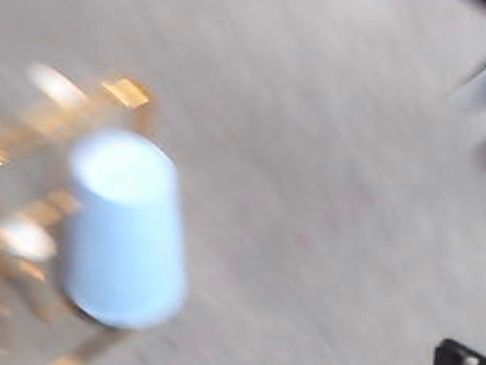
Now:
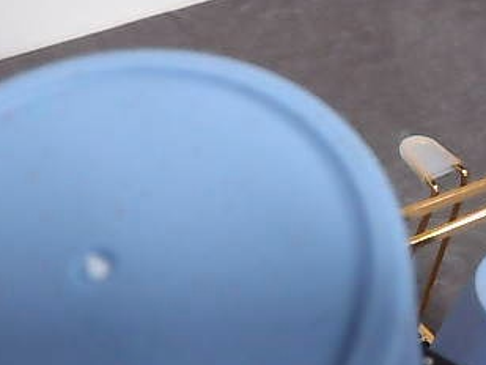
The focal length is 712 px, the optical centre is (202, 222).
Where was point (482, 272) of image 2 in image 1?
[84, 160]
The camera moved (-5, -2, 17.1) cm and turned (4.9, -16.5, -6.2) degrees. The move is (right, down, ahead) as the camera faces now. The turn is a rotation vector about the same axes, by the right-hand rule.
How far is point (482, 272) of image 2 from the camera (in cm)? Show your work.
In image 1: (84, 160)
Lens distortion: small
With the camera's turn undone = (84, 160) rotated by (-4.9, 16.5, 6.2) degrees = (294, 220)
Parallax in x = 294 - 482 = -188 px
Pixels from centre = 294 - 202 = 92 px
Depth = (focal length * move right - pixels from centre * move ahead) / parallax = (712 * (-5) - 92 * 17.1) / (-188) = (-3560 - 1573.2) / (-188) = -5133.2 / (-188) = 27.3 cm
